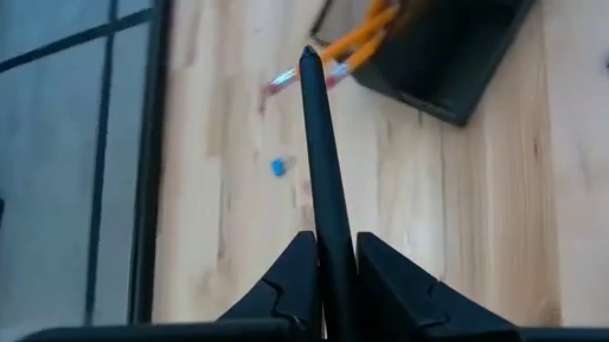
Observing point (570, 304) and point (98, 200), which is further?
point (98, 200)

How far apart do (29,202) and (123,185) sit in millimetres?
799

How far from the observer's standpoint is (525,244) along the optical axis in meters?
0.272

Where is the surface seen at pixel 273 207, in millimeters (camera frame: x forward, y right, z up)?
(380, -31, -37)

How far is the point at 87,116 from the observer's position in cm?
199.1

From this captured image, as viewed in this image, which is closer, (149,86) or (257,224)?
(257,224)

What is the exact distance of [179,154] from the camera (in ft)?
1.486

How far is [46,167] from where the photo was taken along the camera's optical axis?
2.103 metres

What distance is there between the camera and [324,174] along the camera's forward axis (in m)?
0.103

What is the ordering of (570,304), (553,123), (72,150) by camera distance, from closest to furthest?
(570,304) → (553,123) → (72,150)

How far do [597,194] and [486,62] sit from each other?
12.5cm

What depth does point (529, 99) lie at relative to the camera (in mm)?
287

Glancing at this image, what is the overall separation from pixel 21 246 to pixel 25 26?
1.373m

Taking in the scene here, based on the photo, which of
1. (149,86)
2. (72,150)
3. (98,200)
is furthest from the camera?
(72,150)

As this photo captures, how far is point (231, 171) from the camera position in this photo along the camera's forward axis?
412 millimetres

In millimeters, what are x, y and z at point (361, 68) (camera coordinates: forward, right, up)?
(273, 41, 73)

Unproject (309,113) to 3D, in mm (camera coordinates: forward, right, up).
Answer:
(116, 2, 17)

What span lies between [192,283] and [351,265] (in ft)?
1.201

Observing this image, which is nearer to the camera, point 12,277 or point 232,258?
point 232,258

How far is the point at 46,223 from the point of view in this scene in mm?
2028

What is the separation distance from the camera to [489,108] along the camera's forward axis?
0.299 m

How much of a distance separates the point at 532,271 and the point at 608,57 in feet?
0.525

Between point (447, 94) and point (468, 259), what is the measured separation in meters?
0.133
